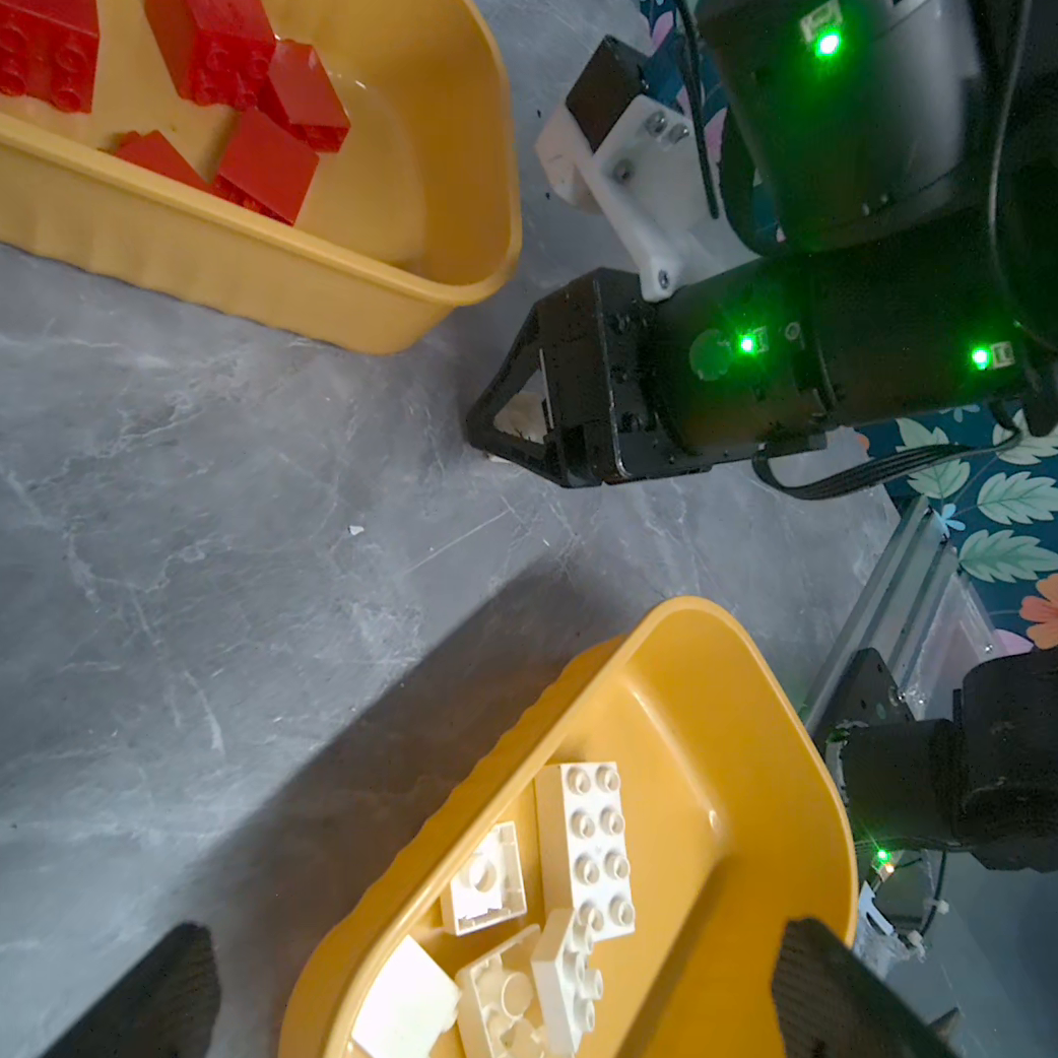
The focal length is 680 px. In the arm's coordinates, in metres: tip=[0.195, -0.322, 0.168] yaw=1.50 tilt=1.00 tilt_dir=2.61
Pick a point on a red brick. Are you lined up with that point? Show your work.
Red brick: at (202, 0)
Going straight down, the gripper lands at: (221, 914)
Gap right in the image ≈ -0.061 m
Gap up in the image ≈ 0.295 m
Image right, in the arm's axes = (cos(yaw), sin(yaw)) = (cos(1.50), sin(1.50)) = (0.071, 0.997)
Image up, in the arm's axes = (-sin(yaw), cos(yaw)) = (-0.997, 0.071)
Move = gap right × image right + gap up × image up = -0.061 × (0.071, 0.997) + 0.295 × (-0.997, 0.071) = (-0.298, -0.040) m
New position = tip + move = (0.195, -0.322) + (-0.298, -0.040) = (-0.103, -0.362) m
Length of the move = √((-0.298)² + (-0.040)²) = 0.301 m
Lined up (within 0.02 m)? 0.301 ≥ 0.02, so no
